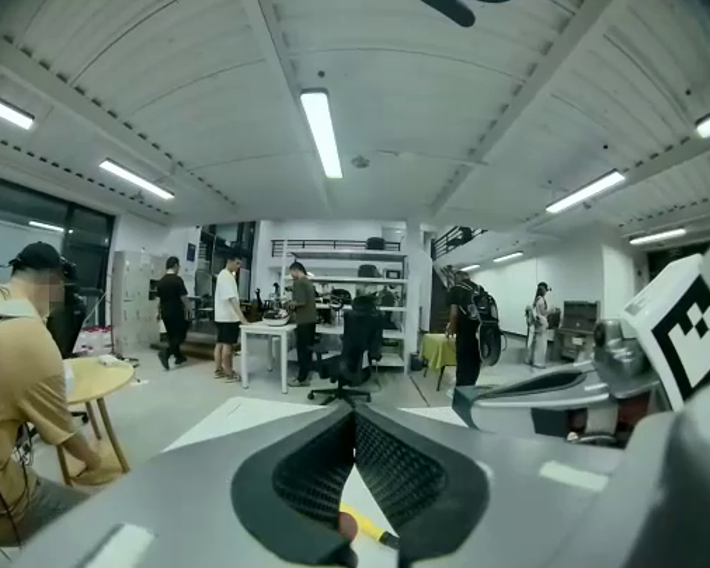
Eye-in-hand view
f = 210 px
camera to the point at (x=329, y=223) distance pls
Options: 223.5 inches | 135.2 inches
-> 223.5 inches
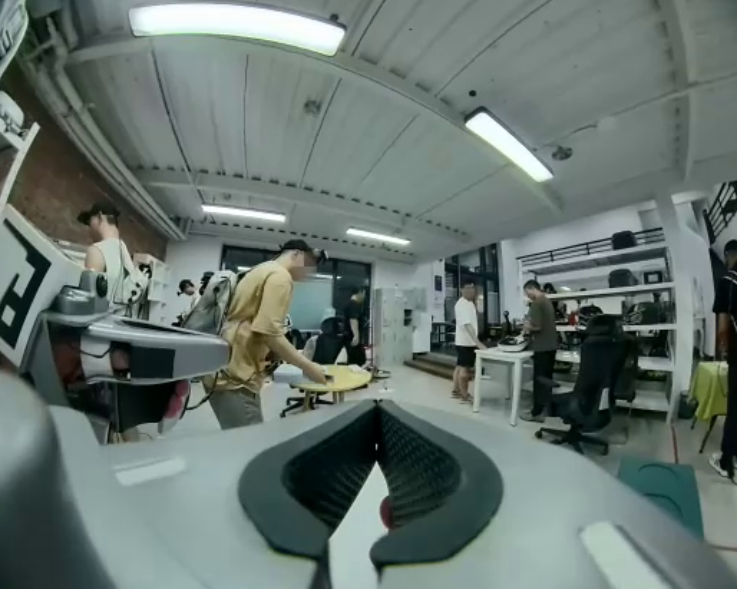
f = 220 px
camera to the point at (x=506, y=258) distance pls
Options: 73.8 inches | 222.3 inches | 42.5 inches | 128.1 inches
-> 222.3 inches
